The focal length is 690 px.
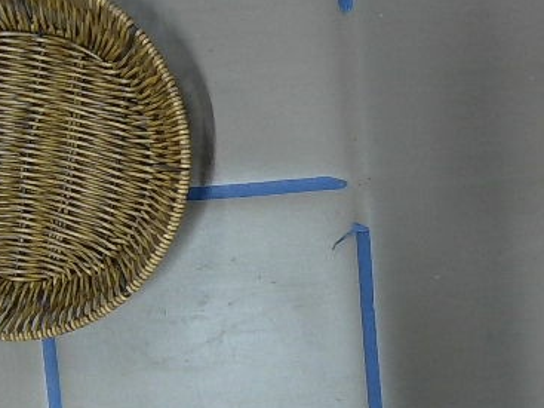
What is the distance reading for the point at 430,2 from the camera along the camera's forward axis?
475mm

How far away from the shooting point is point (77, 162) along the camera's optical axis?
51.0 centimetres

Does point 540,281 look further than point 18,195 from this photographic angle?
No

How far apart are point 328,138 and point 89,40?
0.585ft

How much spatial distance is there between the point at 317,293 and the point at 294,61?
166 mm

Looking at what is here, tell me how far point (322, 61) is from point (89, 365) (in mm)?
280

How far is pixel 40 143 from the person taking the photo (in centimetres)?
51.1

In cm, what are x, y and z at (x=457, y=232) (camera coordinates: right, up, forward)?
(13.3, -2.0, 48.5)

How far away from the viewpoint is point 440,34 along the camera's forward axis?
1.559 feet

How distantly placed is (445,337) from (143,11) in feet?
1.040

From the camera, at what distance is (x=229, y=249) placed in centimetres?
50.7

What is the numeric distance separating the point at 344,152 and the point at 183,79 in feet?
0.412

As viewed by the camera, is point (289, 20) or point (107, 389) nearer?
point (289, 20)

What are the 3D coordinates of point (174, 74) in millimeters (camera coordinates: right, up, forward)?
(-68, 91, 502)

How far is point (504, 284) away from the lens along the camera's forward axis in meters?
0.483

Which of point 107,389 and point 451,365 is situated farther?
point 107,389

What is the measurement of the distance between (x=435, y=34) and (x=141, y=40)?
0.652 feet

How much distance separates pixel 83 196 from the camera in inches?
20.11

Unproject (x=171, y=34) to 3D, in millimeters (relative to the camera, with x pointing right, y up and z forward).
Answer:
(-70, 119, 500)

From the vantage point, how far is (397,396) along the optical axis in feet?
1.637

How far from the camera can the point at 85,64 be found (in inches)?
19.81
